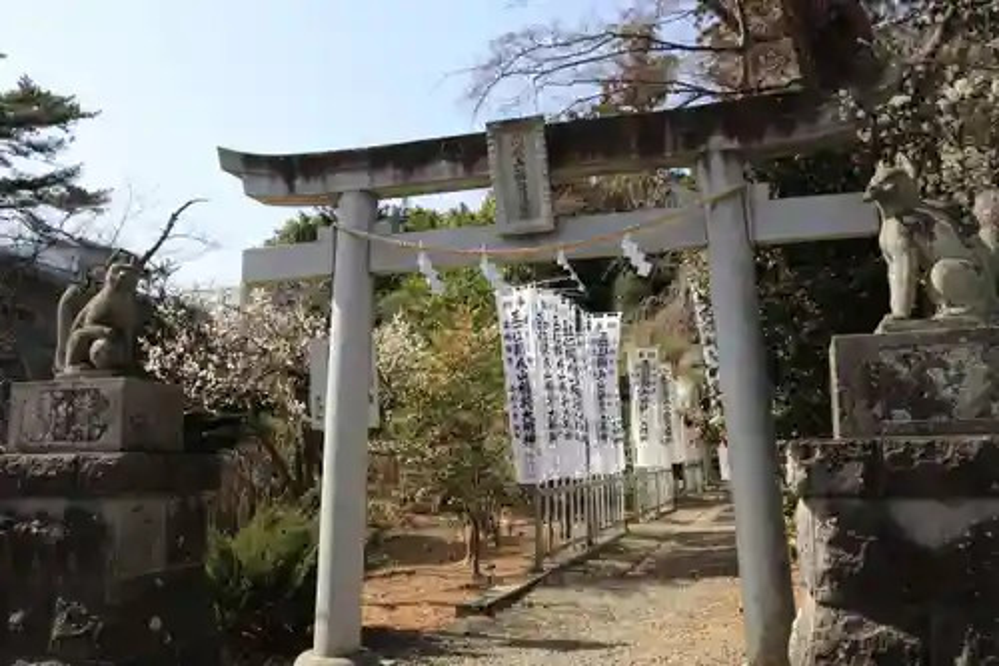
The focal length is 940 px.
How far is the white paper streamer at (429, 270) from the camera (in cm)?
794.5
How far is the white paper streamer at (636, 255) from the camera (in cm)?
743.0
